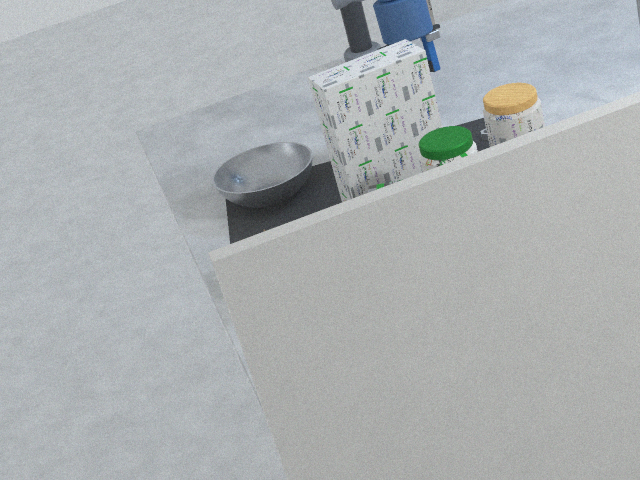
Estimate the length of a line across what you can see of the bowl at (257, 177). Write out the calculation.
Real size ≈ 15.0 cm
Edge pixels: (218, 191), (311, 160)
Apparent size = √((311 - 218)² + (191 - 160)²) = 98 px
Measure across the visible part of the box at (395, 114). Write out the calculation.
Real size ≈ 16.2 cm
Edge pixels: (323, 134), (436, 103)
Apparent size = √((436 - 323)² + (134 - 103)²) = 117 px
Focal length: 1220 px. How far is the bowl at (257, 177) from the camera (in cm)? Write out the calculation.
Distance = focal length · real size / apparent size = 1220 · 15.0 / 98 = 186.7 cm
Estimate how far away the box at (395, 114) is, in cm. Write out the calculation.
Distance = focal length · real size / apparent size = 1220 · 16.2 / 117 = 168.9 cm
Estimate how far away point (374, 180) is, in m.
1.706
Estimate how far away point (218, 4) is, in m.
5.634
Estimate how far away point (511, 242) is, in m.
1.161
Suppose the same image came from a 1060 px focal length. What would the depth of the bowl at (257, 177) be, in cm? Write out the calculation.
Distance = focal length · real size / apparent size = 1060 · 15.0 / 98 = 162.2 cm
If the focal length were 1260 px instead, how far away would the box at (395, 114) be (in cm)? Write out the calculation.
Distance = focal length · real size / apparent size = 1260 · 16.2 / 117 = 174.5 cm
